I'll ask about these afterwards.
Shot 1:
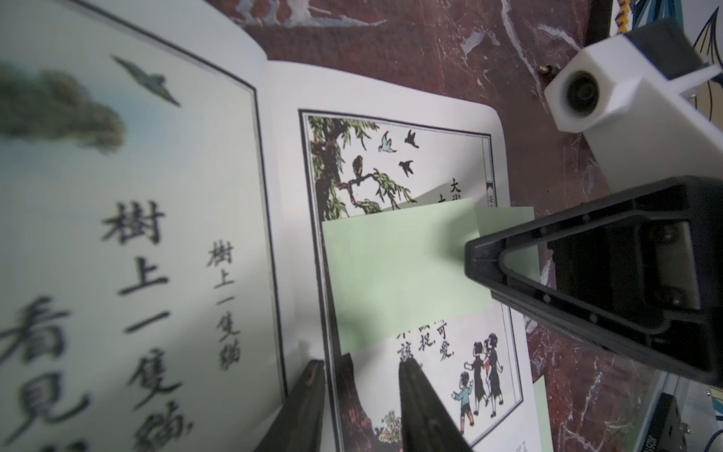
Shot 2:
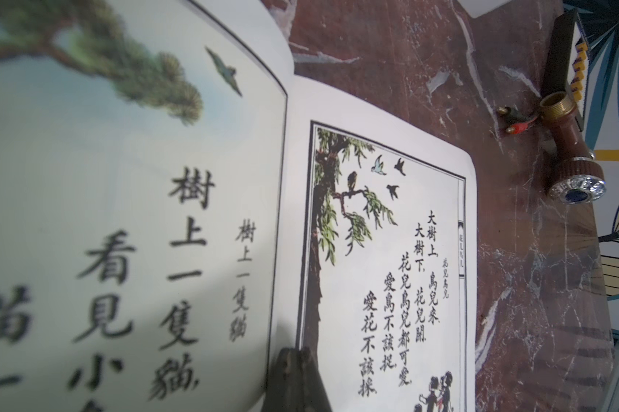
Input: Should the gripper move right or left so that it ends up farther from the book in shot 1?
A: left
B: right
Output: B: right
